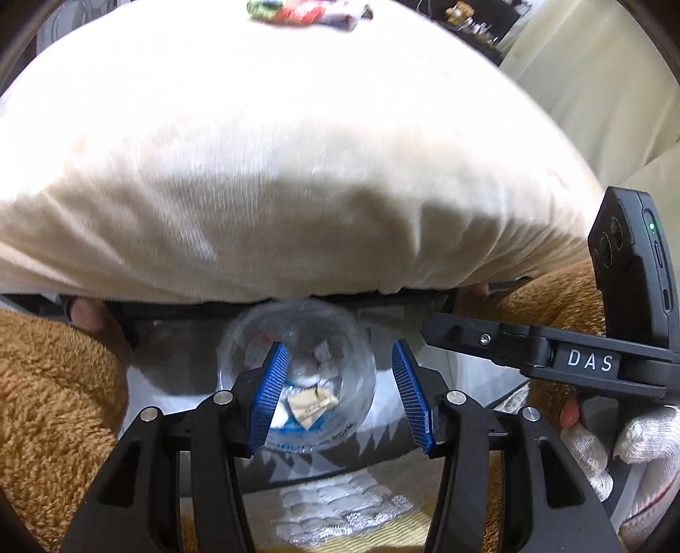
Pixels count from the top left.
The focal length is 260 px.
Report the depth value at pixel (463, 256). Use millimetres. 219 mm
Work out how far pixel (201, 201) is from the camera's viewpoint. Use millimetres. 110 mm
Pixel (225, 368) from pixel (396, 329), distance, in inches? 16.0 in
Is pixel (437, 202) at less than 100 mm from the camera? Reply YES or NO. NO
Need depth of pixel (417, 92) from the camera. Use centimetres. 15.8 cm
